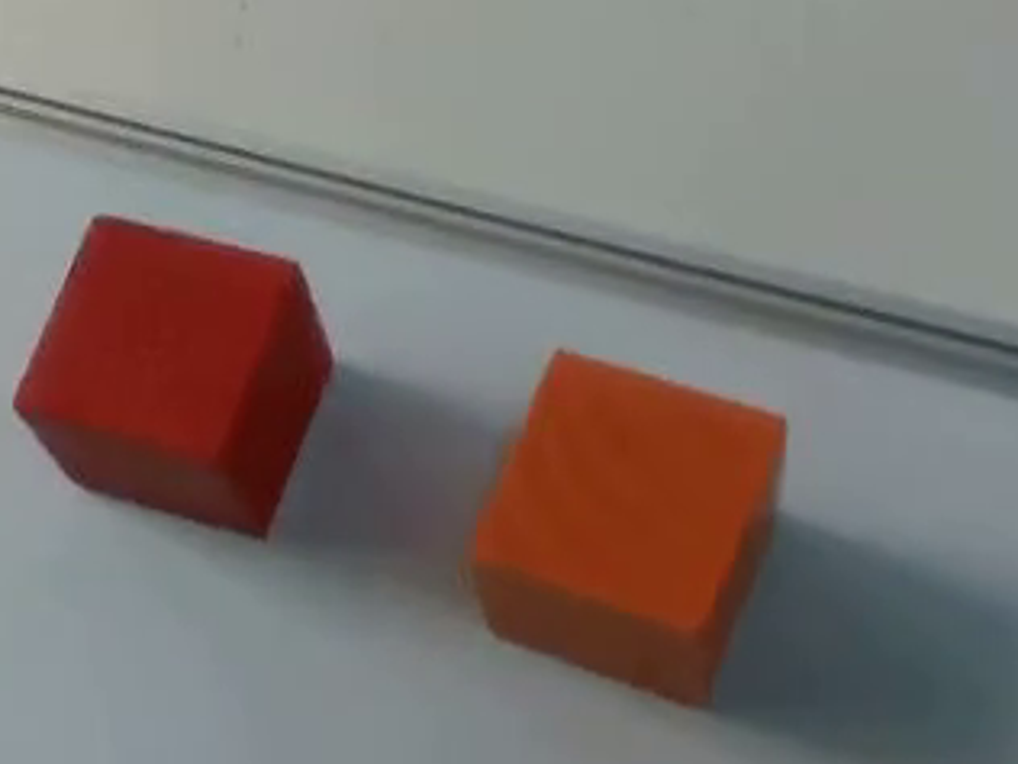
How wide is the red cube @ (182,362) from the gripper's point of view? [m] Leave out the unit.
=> 0.063
